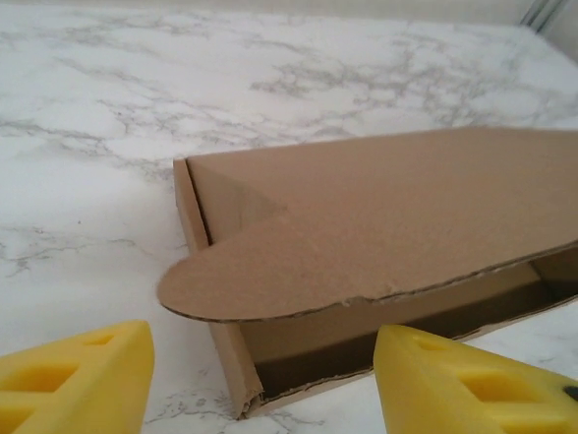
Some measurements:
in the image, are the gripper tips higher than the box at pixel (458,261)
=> No.
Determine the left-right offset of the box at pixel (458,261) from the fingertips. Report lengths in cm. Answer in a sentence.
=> Laterally, the box at pixel (458,261) lies away from the gripper tips by 4.4 cm right.
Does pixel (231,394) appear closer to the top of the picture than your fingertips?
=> No.
